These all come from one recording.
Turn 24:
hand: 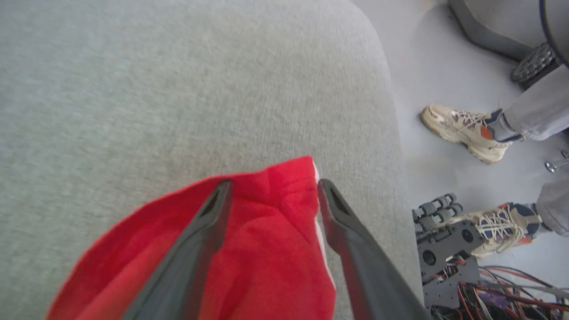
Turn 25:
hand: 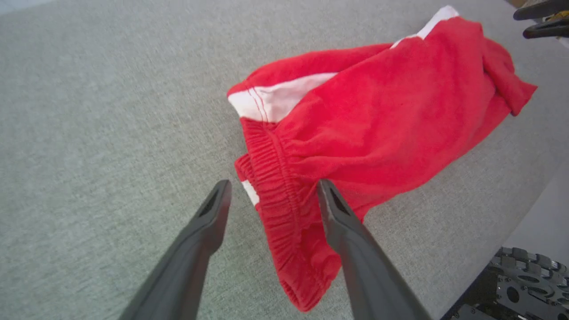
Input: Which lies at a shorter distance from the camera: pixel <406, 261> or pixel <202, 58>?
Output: pixel <406, 261>
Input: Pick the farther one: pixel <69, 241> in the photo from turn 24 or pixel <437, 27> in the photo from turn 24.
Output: pixel <437, 27> in the photo from turn 24
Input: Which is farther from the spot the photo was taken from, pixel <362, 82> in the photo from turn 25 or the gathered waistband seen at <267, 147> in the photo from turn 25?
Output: pixel <362, 82> in the photo from turn 25
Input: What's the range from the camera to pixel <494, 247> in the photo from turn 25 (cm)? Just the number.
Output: 17.4
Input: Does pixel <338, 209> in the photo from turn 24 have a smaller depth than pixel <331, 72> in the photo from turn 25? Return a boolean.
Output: true
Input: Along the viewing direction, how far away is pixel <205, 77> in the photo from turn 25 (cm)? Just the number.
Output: 18.4
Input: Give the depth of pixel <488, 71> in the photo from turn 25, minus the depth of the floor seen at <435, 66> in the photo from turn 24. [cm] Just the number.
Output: -74.7
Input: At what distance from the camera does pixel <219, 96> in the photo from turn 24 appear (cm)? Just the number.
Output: 17.0
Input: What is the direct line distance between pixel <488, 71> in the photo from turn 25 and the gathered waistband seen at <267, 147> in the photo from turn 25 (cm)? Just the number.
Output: 23.9
